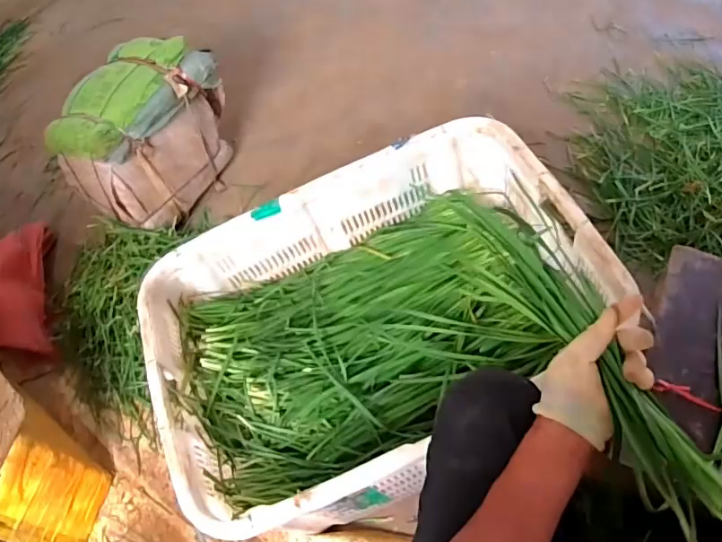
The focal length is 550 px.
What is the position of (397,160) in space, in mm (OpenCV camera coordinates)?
(57, -182, 900)

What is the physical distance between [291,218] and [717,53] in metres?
1.336

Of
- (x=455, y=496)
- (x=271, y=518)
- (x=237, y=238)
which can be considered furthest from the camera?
(x=237, y=238)

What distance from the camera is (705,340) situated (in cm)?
66.5

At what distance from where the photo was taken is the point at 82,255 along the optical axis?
1.442 metres

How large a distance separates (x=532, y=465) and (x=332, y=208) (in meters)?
0.595

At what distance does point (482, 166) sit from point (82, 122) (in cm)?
95.1

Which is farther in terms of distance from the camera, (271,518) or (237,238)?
(237,238)

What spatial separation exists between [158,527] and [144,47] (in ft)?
3.552

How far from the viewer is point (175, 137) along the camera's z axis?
1.301 m

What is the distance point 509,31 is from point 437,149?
87.8 cm

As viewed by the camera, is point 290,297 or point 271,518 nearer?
point 271,518

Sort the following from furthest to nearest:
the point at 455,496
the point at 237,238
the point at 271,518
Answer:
1. the point at 237,238
2. the point at 271,518
3. the point at 455,496

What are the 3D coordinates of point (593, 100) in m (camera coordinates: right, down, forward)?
(0.589, -0.447, 1.284)

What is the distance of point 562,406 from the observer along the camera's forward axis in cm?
45.3

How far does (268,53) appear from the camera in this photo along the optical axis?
174.2cm

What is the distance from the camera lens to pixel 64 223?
1598mm

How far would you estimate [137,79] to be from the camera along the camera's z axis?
3.961 feet

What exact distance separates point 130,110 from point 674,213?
1271 mm

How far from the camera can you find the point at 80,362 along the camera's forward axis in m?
1.284

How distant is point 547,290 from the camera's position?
50.9cm

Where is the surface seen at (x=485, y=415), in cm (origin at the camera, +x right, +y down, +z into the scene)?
(11.2, 13.6, 49.3)
